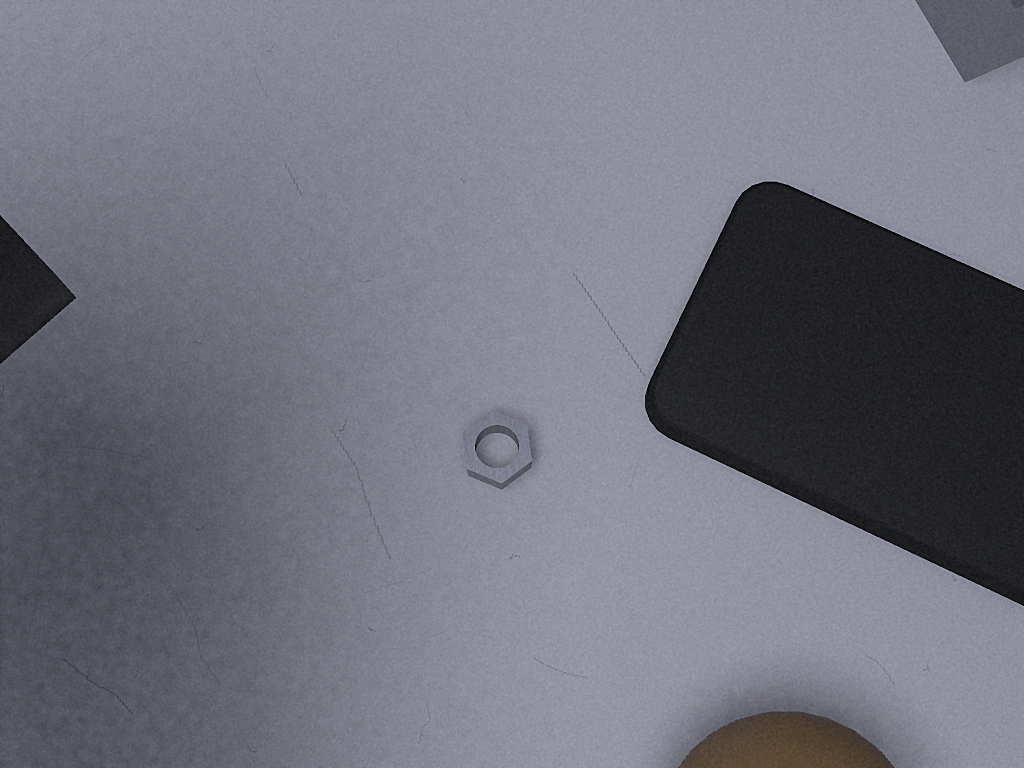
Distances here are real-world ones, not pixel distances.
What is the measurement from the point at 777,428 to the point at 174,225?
0.538 feet

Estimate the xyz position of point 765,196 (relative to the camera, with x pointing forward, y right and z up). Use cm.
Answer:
(35.9, 6.5, 4.8)

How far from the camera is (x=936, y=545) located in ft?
1.10

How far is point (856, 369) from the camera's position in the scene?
1.138ft

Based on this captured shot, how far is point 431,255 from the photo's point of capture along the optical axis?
363 millimetres

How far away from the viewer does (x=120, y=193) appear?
367 millimetres

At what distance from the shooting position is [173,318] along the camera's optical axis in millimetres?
358

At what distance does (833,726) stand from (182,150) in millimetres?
219

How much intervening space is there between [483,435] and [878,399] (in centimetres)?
9.8

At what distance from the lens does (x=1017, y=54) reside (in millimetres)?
374

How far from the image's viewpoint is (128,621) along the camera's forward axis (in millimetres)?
338

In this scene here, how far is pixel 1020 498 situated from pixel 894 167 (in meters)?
0.09

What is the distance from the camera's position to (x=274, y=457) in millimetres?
349

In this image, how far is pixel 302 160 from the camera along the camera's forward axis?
1.213ft

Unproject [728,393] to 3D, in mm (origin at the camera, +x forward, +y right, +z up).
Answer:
(345, 54, -2)

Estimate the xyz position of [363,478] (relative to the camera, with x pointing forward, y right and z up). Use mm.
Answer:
(347, -37, -24)

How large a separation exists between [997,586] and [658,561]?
0.08 meters

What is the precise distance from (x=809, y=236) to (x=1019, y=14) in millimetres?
74
